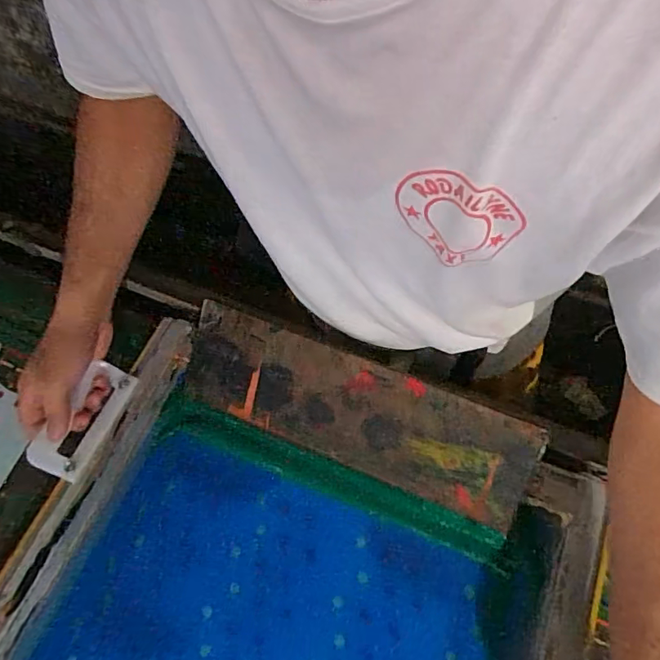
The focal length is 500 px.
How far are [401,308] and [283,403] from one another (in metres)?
0.181

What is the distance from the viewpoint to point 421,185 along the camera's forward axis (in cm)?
27.3

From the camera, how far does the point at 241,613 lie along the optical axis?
0.510 meters

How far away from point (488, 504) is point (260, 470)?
24.0cm

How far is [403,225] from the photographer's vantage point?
0.320 m

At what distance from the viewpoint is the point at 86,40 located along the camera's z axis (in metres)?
0.373

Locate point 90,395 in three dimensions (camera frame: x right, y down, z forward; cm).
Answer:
(-25.3, 6.9, 55.5)

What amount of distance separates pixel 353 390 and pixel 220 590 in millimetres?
238

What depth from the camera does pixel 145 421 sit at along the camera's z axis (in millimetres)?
584

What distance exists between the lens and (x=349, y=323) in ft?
1.682

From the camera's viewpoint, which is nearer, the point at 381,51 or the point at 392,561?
the point at 381,51

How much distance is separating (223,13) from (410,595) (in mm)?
499

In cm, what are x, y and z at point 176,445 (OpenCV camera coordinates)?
(-16.9, 12.7, 57.5)

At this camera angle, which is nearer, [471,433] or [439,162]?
[439,162]

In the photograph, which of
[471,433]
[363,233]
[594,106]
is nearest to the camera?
[594,106]

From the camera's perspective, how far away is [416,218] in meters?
0.304

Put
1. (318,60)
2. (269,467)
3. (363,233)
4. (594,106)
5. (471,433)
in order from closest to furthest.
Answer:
(594,106) < (318,60) < (363,233) < (471,433) < (269,467)

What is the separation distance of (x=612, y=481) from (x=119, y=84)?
0.503 m

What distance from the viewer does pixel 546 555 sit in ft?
1.568

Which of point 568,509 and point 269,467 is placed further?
point 269,467

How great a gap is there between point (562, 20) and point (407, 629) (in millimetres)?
501

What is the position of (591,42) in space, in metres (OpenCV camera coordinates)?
(0.096, -0.106, 0.176)

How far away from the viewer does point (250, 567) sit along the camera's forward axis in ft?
1.723
